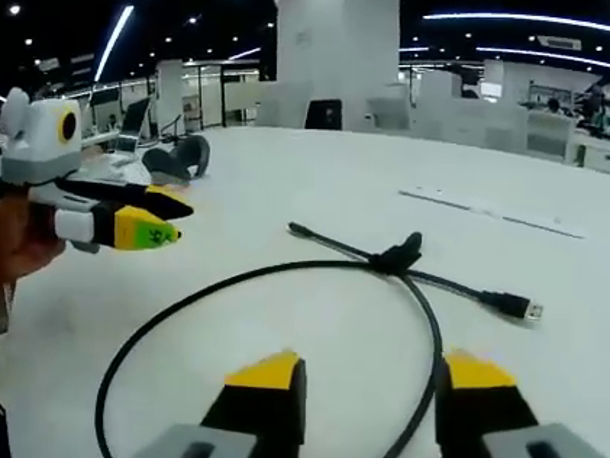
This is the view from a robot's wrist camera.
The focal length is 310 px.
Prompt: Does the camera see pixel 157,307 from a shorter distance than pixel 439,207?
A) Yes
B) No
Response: A

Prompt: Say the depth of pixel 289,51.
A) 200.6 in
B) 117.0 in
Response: B

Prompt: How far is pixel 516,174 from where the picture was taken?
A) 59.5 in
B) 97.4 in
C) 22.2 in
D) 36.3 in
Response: C

